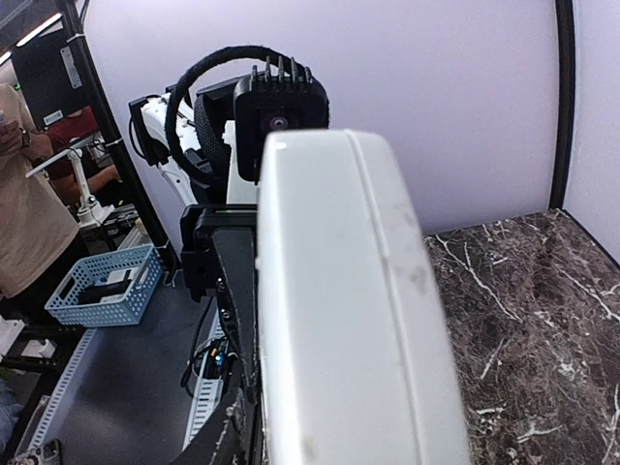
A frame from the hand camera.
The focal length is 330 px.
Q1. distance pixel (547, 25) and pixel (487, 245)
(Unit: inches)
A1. 20.3 inches

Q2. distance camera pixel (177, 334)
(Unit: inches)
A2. 24.3 inches

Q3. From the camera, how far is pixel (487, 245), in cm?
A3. 62.2 centimeters

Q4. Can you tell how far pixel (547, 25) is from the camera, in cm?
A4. 48.0 centimeters

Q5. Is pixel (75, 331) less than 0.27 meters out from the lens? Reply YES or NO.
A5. NO

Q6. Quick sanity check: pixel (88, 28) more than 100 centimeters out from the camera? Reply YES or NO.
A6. NO

